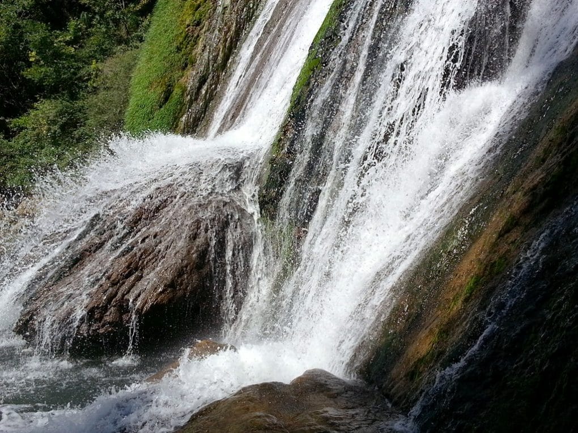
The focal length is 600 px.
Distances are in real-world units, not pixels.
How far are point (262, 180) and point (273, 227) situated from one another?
2.34ft

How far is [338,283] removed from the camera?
6062 millimetres

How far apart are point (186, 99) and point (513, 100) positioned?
27.0 feet

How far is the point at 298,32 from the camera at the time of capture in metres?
10.1

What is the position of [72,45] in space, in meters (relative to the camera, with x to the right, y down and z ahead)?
(-6.57, -5.20, 18.28)

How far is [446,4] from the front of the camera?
273 inches

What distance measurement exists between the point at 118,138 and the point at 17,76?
6.35 meters

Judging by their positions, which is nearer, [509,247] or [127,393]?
[509,247]

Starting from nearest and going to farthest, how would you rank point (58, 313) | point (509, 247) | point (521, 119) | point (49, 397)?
point (509, 247) < point (521, 119) < point (49, 397) < point (58, 313)

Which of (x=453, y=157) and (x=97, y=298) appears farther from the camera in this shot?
(x=97, y=298)

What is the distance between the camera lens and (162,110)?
12969 mm

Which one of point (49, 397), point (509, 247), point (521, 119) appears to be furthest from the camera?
point (49, 397)

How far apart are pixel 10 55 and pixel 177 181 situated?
11.9 meters

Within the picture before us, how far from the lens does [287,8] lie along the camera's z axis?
11.0 metres

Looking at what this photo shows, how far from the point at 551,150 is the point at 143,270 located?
5.12 meters

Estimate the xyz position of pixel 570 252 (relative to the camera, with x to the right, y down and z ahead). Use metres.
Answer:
(1.45, 0.19, 3.09)

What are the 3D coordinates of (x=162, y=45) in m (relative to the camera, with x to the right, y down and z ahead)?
(-3.01, -4.09, 14.37)

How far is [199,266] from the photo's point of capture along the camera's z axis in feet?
24.4

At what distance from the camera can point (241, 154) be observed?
8.59 metres

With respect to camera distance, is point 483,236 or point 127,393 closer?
point 483,236

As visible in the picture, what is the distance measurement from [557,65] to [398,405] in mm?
3396

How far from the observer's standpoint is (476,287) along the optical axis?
12.5ft

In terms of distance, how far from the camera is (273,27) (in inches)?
440
